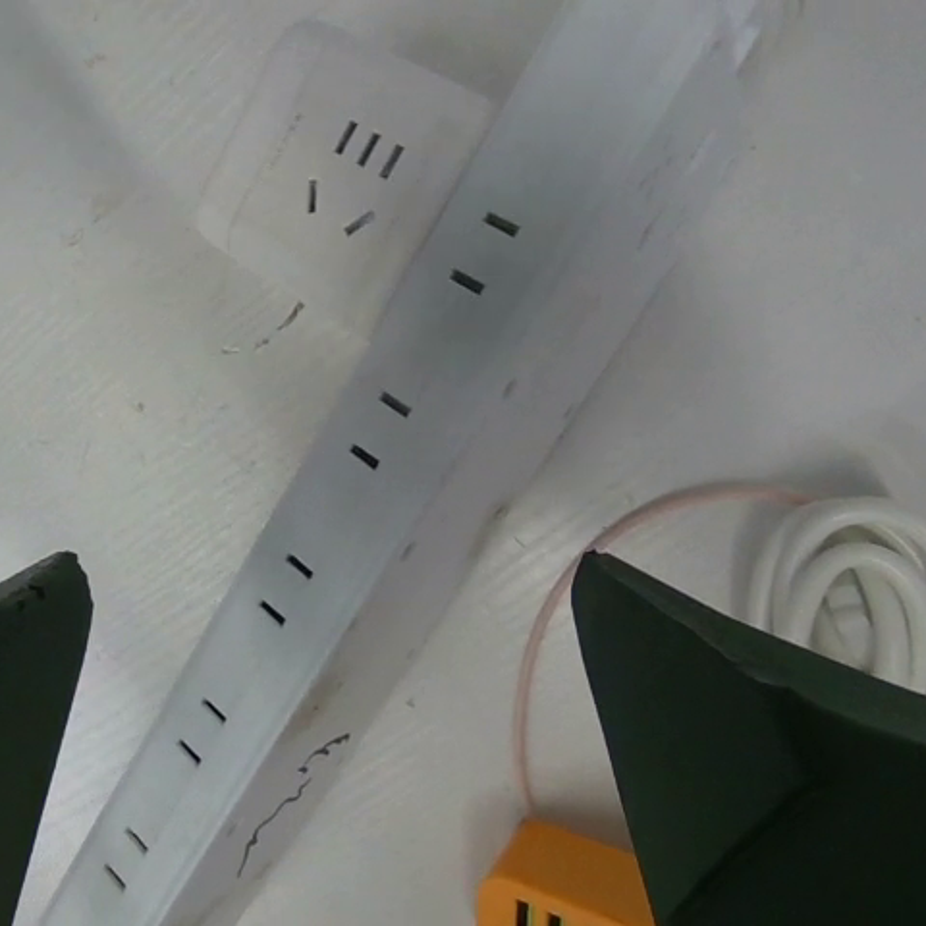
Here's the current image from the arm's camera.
Holding the gripper in place, does the plug at [564, 882] have to shift left to align with it horizontally?
=> yes
is the long white power strip at [546, 255] within 4 inches of the gripper fingertips, measured straight-line?
=> yes
Depth from the camera, the plug at [564, 882] as reference: is the long white power strip at [546, 255] closer or farther?
=> closer
Relative to the photo, should the long white power strip at [546, 255] be pushed down or up so it arrives at the plug at [564, 882]?
=> down
